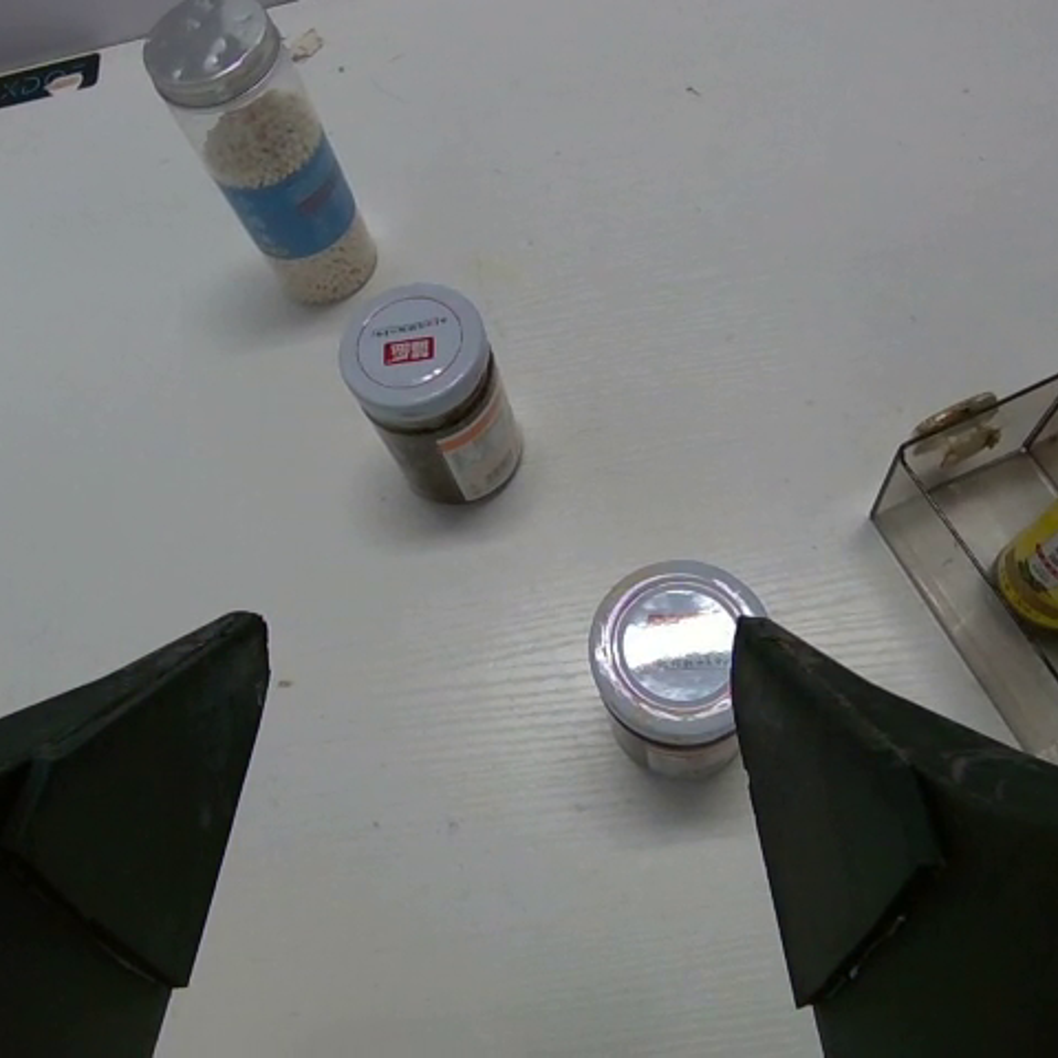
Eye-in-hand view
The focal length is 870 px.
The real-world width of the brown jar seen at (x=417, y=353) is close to 0.057 m.
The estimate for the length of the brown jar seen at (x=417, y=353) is 0.102 m.
